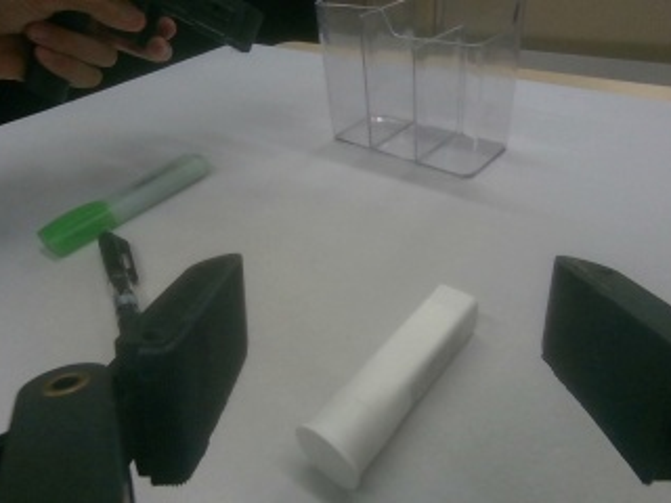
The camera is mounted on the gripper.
the white stick length estimate:
3.5 in
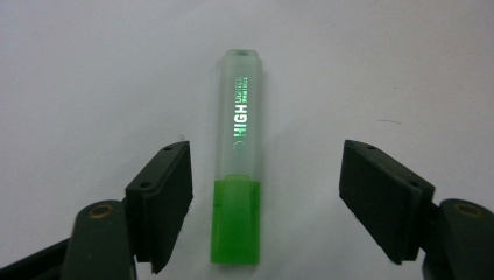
the green highlighter length estimate:
4.7 in
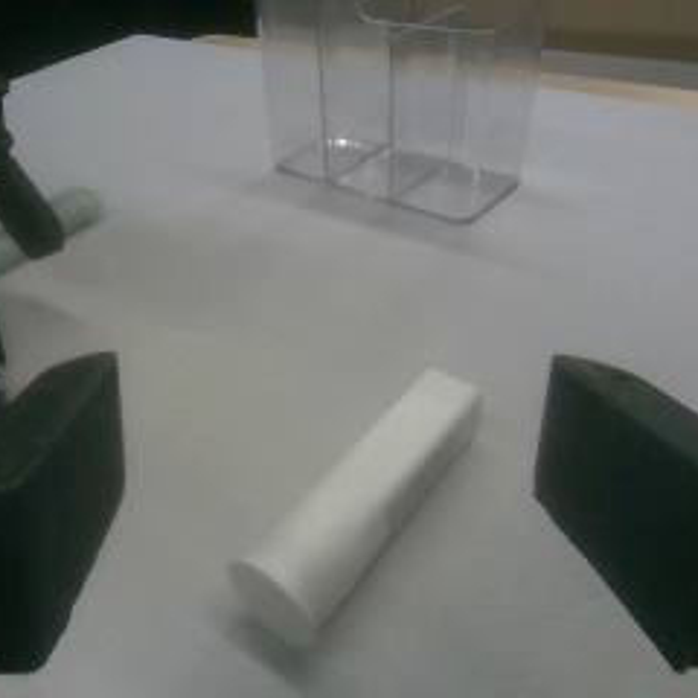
the white tube length estimate:
3.6 in
